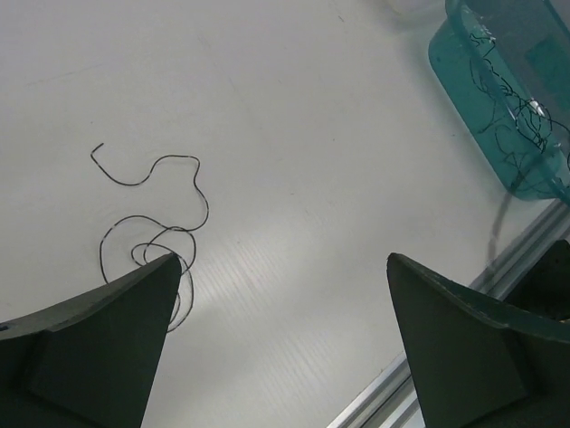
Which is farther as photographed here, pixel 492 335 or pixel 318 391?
pixel 318 391

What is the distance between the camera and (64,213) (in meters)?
0.322

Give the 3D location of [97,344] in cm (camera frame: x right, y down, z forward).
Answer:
(-4.7, 3.2, 8.5)

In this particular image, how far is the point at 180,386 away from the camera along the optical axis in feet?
1.041

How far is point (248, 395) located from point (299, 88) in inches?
14.28

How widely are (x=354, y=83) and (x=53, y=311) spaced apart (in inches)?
18.98

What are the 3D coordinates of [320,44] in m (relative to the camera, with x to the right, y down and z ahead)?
(0.047, -0.232, 0.491)

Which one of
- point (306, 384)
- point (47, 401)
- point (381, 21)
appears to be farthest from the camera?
point (381, 21)

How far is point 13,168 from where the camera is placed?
31.7cm

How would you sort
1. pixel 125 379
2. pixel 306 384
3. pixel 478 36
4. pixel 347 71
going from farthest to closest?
pixel 478 36 → pixel 347 71 → pixel 306 384 → pixel 125 379

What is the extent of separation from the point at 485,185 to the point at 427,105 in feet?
0.492

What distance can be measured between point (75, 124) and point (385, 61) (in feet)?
1.390

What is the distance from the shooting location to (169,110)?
0.386 m

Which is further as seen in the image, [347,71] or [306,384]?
[347,71]

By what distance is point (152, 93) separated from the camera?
1.260ft

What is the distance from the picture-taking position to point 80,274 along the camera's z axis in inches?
12.31

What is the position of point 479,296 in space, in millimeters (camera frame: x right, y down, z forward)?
(53, 22, 96)

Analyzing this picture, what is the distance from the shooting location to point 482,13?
586 mm

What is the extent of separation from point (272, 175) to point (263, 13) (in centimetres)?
22.8

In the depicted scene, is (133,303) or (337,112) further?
(337,112)

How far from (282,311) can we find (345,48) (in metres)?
0.375

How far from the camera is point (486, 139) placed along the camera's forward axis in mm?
542

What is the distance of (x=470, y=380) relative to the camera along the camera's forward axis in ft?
0.270
